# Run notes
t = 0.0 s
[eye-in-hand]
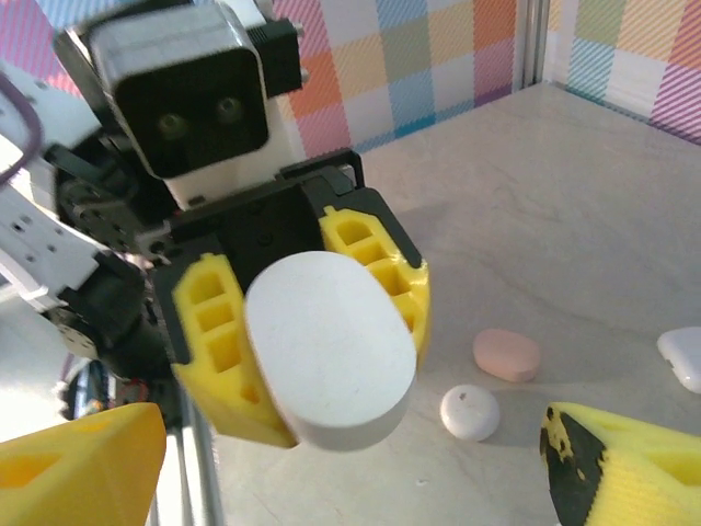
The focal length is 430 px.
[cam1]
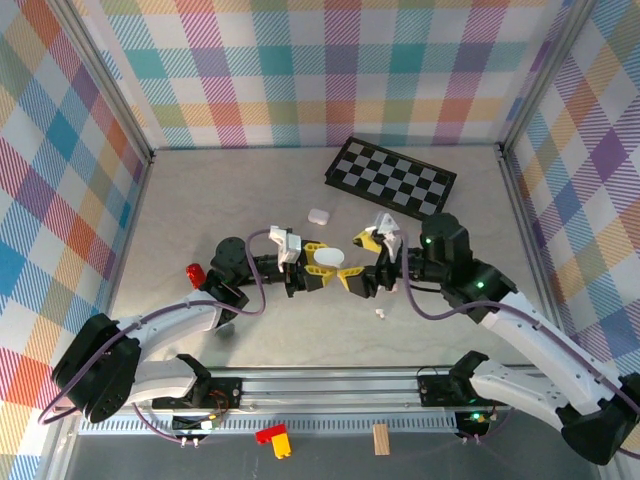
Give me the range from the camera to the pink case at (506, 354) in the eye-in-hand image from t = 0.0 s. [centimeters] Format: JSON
{"estimate_cm": 39.1}

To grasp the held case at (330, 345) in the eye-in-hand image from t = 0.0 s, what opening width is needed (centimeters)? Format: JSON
{"estimate_cm": 4.0}

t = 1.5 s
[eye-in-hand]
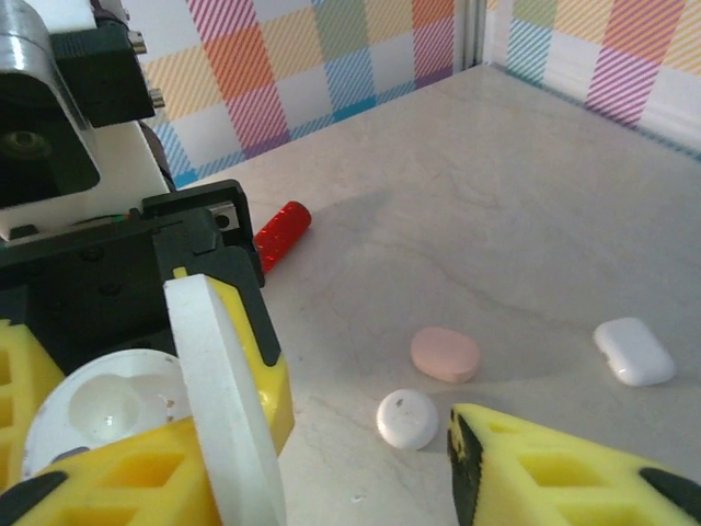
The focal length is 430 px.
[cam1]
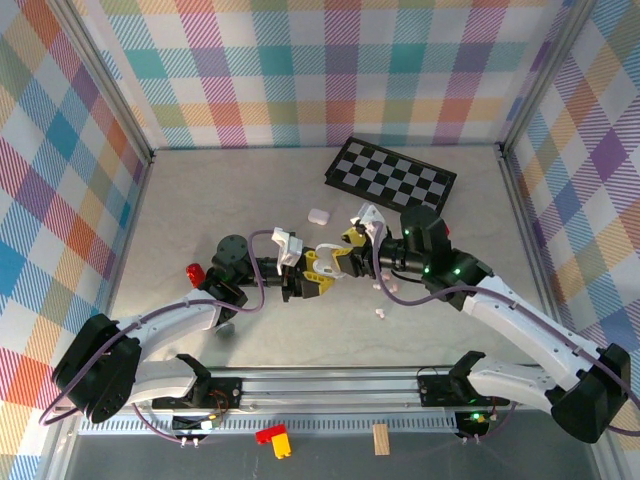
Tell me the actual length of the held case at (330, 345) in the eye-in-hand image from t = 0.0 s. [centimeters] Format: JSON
{"estimate_cm": 6.0}

